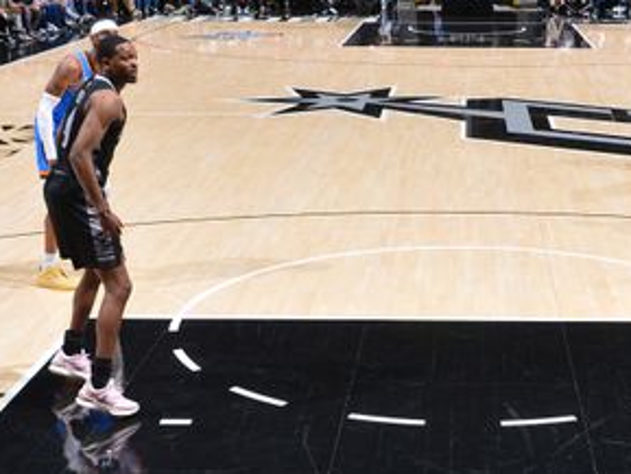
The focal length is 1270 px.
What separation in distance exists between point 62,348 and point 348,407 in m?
1.61

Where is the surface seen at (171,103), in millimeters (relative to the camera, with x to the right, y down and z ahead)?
(-1713, -1617, 15752)

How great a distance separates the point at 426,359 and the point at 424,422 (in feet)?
2.88

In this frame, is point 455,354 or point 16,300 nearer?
point 455,354

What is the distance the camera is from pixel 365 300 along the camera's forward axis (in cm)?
786

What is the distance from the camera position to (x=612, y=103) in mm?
15210

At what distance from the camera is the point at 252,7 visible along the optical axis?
2754cm

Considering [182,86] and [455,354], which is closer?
[455,354]

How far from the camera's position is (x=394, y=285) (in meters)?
8.17

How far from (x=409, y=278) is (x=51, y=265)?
2312mm

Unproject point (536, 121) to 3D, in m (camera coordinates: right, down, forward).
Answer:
(2.46, -1.29, 14.03)

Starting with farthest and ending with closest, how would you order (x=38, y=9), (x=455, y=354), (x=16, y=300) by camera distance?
(x=38, y=9), (x=16, y=300), (x=455, y=354)

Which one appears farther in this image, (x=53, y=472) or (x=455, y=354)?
(x=455, y=354)

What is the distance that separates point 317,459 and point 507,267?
326cm

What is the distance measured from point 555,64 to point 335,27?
6.99m

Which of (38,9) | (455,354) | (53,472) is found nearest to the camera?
(53,472)

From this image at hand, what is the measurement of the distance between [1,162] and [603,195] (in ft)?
18.5

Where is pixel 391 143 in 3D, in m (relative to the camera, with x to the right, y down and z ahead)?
(0.79, -0.96, 12.95)

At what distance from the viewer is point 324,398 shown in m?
6.27

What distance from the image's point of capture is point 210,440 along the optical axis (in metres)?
5.84

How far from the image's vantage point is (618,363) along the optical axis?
657 cm

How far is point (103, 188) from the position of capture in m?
6.17

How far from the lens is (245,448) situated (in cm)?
572
